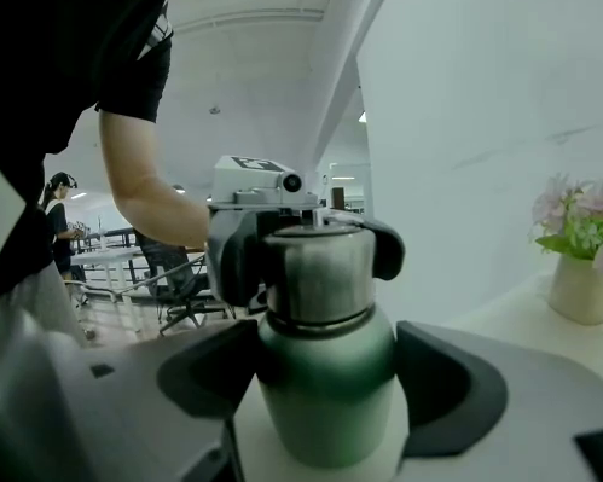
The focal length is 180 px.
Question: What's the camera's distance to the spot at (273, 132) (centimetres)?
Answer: Its depth is about 418.1 cm.

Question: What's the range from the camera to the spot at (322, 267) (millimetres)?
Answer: Close to 78 mm.

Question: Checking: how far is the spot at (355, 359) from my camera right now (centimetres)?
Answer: About 8.0 cm from the camera.

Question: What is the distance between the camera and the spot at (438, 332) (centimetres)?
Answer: That's 7.5 cm.

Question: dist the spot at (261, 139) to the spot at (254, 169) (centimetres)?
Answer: Just about 499.1 cm.

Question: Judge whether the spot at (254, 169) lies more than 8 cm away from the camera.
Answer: Yes

